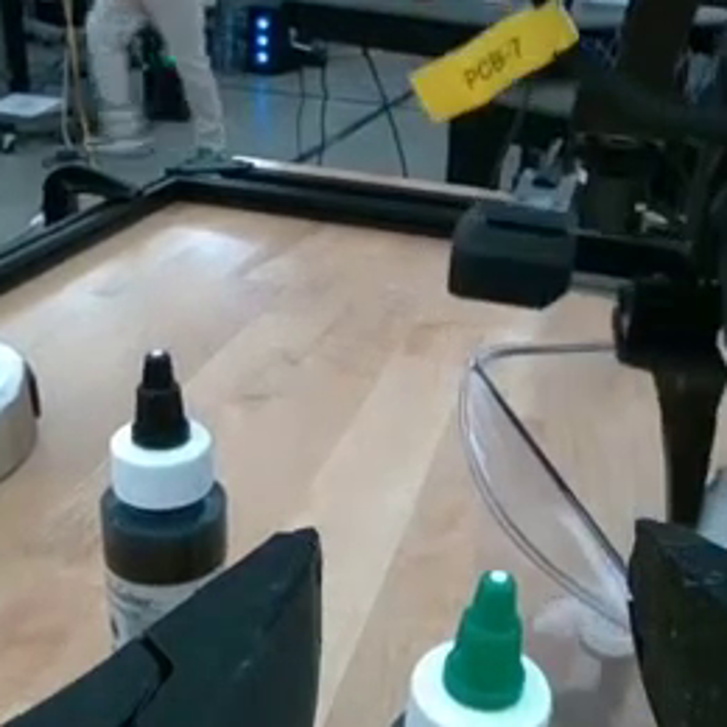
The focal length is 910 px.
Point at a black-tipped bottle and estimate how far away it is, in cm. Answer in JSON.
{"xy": [163, 507], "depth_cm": 23.8}
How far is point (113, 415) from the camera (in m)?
0.435
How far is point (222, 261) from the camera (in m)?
0.631
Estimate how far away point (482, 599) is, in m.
0.161
